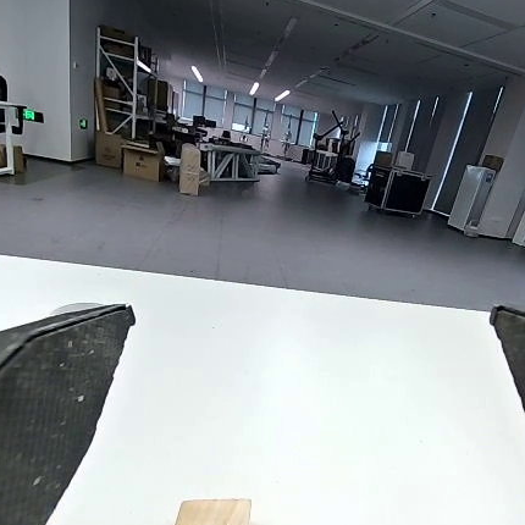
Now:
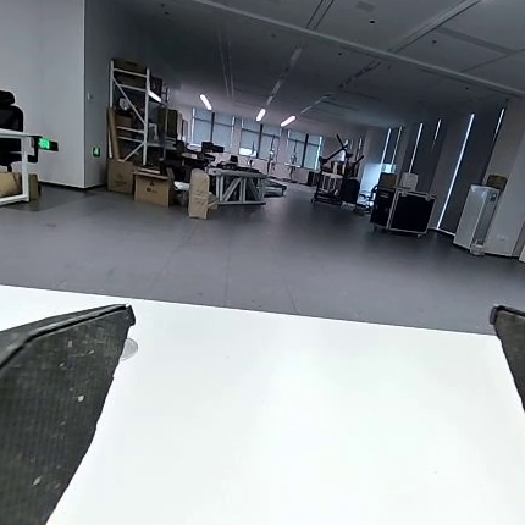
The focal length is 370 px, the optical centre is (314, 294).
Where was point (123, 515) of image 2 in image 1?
[104, 482]
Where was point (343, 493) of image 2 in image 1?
[331, 461]
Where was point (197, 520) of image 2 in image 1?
[180, 487]
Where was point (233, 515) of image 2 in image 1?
[218, 482]
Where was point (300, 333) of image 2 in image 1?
[291, 306]
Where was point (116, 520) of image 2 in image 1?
[96, 487]
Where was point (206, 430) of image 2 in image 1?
[192, 399]
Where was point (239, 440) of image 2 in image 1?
[226, 409]
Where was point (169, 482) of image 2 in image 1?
[152, 450]
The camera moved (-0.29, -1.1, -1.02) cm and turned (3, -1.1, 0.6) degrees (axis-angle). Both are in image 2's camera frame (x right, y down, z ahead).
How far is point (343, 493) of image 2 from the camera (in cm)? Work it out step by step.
Same point in image 1: (331, 461)
Lens distortion: small
Corrected for the turn = (331, 461) rotated by (-3, 1.1, -0.6) degrees = (341, 485)
Shift in y = 485 − 493 = -8 px, too small to triangulate
Estimated depth ≈ 26.9 cm
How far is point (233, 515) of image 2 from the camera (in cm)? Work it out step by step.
Same point in image 1: (218, 482)
Lens distortion: small
Corrected for the turn = (218, 482) rotated by (-3, 1.1, -0.6) degrees = (225, 507)
Shift in x = 225 − 233 = -8 px, too small to triangulate
Estimated depth ≈ 23.9 cm
